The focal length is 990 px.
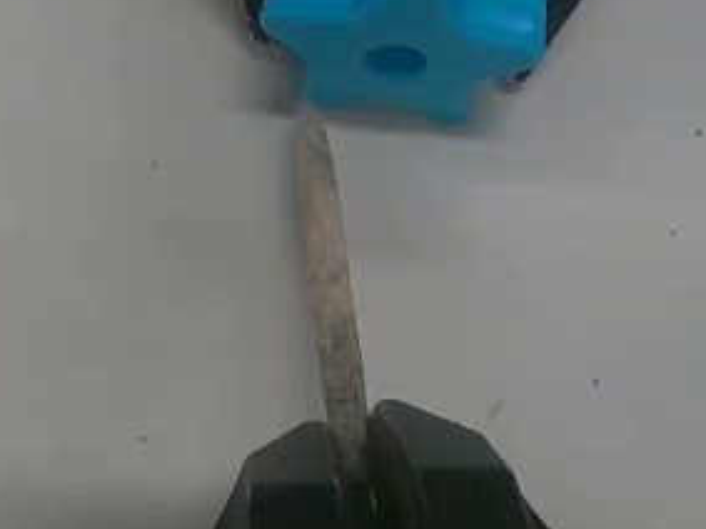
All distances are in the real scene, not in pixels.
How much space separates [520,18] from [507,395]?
4.5 centimetres

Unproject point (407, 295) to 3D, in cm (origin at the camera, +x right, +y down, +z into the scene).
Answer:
(0.7, 0.4, 12.9)

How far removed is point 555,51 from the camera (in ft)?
0.476

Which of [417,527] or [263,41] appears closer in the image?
[417,527]

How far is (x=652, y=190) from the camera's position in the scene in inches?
5.46

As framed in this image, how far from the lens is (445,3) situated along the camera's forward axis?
113 millimetres

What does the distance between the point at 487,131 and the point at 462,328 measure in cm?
2.9

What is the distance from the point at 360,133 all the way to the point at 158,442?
5.1cm

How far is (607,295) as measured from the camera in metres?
0.132

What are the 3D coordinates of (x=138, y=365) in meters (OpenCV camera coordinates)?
(-0.027, 0.013, 0.123)

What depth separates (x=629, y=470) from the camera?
12.4cm

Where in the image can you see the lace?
(330, 298)

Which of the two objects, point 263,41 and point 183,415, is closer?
point 183,415

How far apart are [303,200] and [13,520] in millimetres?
55

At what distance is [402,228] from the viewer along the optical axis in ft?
0.435

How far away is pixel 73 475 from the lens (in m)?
0.117

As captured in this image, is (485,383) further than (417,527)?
Yes

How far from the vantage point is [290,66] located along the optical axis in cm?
14.1
